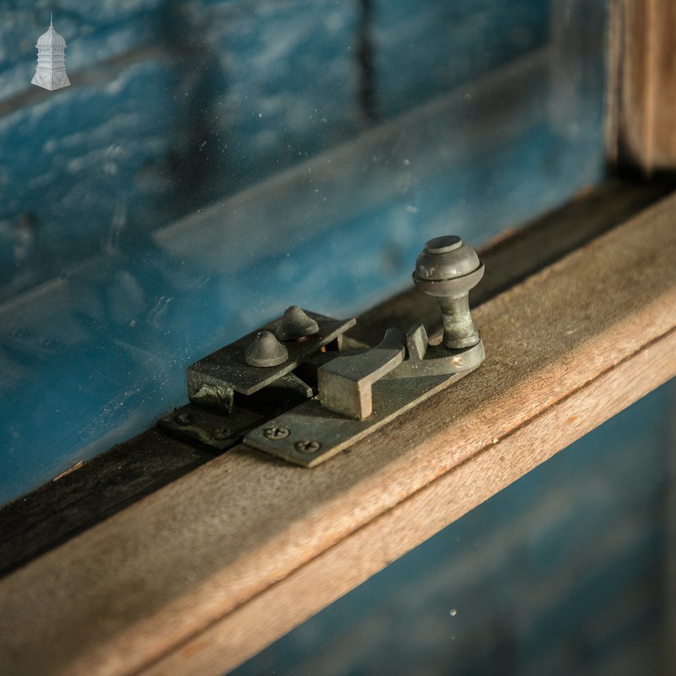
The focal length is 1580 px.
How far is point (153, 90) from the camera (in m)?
0.334
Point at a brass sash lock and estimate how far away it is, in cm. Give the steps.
Location: (332, 376)
Opposite edges: (173, 432), (468, 314)
Apparent size = sqrt((468 - 173)**2 + (432 - 314)**2) = 318 px
Actual size ~ 7.0 cm
Depth = focal length * actual size / apparent size = 1580 * 7.0 / 318 = 34.8 cm
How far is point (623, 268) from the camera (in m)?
0.401
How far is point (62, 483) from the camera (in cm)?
33.9
